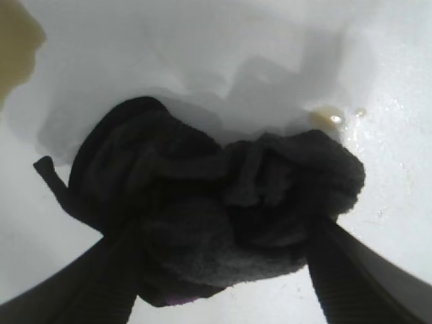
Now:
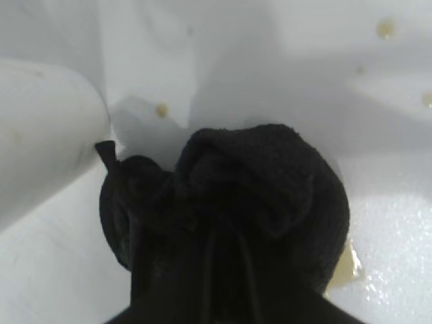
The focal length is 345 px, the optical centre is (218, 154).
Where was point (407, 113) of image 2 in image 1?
out of view
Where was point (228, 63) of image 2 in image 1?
out of view
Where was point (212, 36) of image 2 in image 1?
out of view
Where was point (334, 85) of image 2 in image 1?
out of view
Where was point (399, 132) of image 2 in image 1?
out of view
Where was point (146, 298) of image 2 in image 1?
on the gripper
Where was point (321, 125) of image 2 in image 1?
out of view
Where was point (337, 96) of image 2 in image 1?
out of view
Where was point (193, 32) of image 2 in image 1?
out of view
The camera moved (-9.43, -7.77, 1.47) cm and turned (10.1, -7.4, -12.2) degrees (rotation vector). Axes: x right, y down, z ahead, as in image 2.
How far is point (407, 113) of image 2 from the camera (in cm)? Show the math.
In image 1: out of view, so can't triangulate
Estimated depth ≈ 11.6 cm
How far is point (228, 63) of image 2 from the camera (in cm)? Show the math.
In image 1: out of view, so can't triangulate
Estimated depth ≈ 12.7 cm
